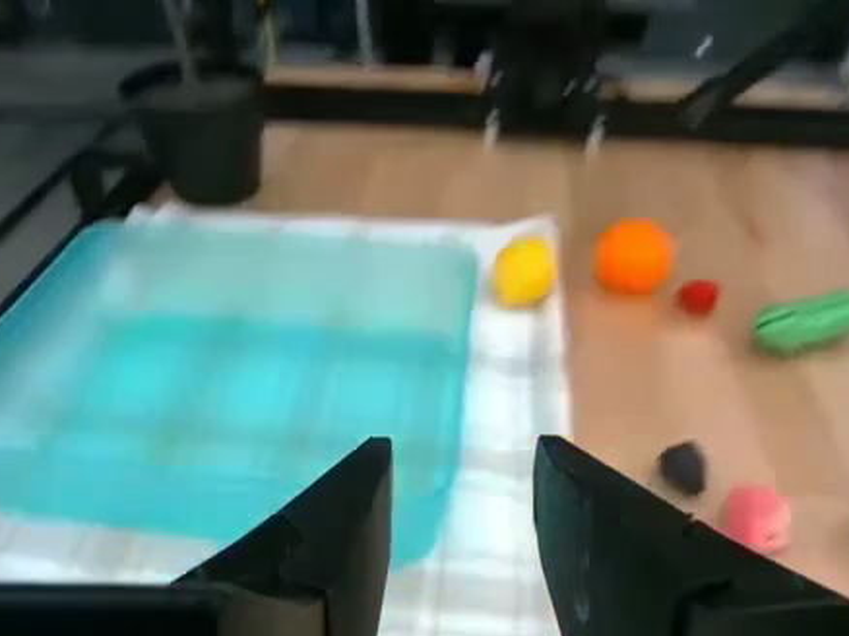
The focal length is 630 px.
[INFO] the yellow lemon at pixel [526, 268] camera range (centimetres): 42.6
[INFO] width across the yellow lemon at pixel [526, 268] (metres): 0.042
